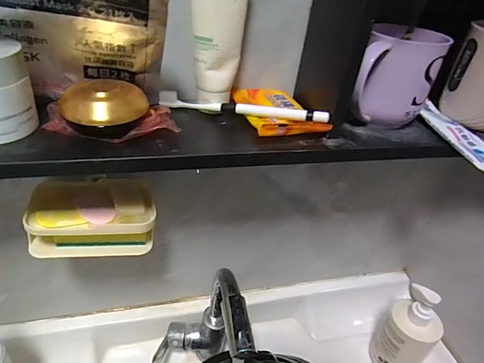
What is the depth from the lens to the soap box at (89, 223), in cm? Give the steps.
Opposite edges: (22, 219), (157, 214)
Physical size across the line of sight ≈ 15.8 cm
Size in pixels = √((157 - 22)² + (219 - 214)²) = 135 px
Focal length ≈ 360 px
Distance from the camera = focal length × physical size / size in pixels = 360 × 15.8 / 135 = 42.1 cm
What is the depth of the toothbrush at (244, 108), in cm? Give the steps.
Opposite edges: (160, 97), (329, 120)
Physical size across the line of sight ≈ 18.0 cm
Size in pixels = √((329 - 160)² + (120 - 97)²) = 171 px
Distance from the camera = focal length × physical size / size in pixels = 360 × 18.0 / 171 = 37.9 cm
